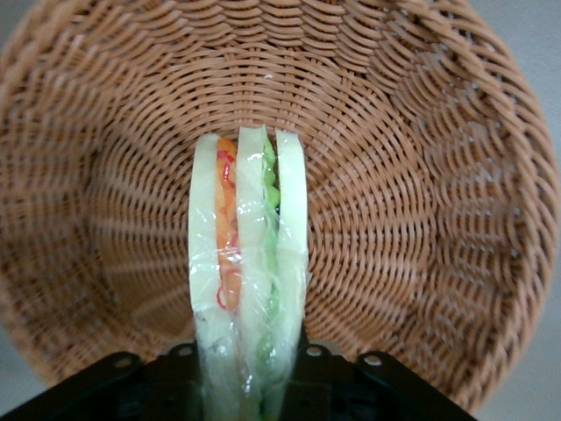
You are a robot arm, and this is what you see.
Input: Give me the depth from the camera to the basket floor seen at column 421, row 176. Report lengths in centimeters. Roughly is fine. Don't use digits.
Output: nineteen centimetres
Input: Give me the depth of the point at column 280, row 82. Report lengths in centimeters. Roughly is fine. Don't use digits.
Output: nineteen centimetres
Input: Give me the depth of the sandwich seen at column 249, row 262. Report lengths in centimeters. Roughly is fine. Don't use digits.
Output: thirteen centimetres
